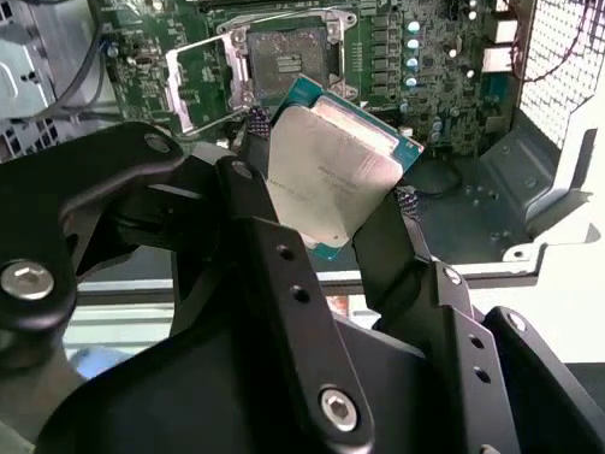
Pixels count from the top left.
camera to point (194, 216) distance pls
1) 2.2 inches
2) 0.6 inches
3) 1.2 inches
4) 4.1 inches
4
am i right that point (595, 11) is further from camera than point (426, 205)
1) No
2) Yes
1
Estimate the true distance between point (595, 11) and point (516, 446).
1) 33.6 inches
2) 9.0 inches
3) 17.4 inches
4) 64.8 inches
2
